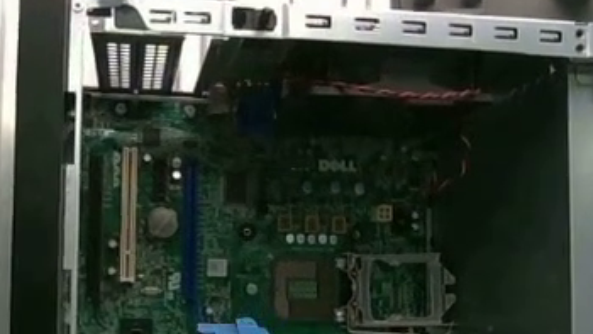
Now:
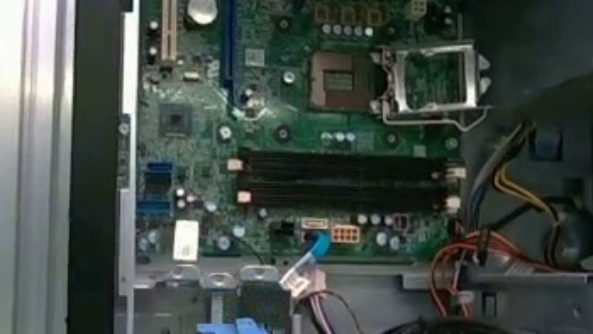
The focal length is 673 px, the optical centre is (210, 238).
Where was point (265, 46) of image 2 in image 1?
[227, 255]
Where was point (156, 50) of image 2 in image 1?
[115, 269]
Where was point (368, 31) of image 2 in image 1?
[332, 239]
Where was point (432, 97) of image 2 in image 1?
[398, 303]
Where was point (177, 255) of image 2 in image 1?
out of view
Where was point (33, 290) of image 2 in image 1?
out of view
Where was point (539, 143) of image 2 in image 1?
out of view
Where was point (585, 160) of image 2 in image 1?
out of view
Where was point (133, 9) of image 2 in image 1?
out of view
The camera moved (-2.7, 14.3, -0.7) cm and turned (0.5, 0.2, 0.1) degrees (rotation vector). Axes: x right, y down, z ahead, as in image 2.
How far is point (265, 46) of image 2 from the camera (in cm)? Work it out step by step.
In image 1: (227, 255)
Lens distortion: small
Without the rotation = (227, 255) rotated by (-0.5, -0.2, -0.1) degrees = (225, 261)
Shift in y = 261 − 46 = 215 px
Pixels from centre = 261 − 238 = 23 px
Depth = (focal length × move down − pixels from centre × move ahead) ÷ shift = (673 × 14.3 − 23 × (-0.7)) ÷ 215 = (9623.9 − (-16.1)) ÷ 215 = 9640 ÷ 215 = 44.8 cm
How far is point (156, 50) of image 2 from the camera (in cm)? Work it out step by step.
In image 1: (115, 269)
Lens distortion: small
Without the rotation = (115, 269) rotated by (-0.5, -0.2, -0.1) degrees = (113, 275)
Shift in y = 275 − 50 = 225 px
Pixels from centre = 275 − 238 = 37 px
Depth = (focal length × move down − pixels from centre × move ahead) ÷ shift = (673 × 14.3 − 37 × (-0.7)) ÷ 225 = (9623.9 − (-25.9)) ÷ 225 = 9649.8 ÷ 225 = 42.9 cm
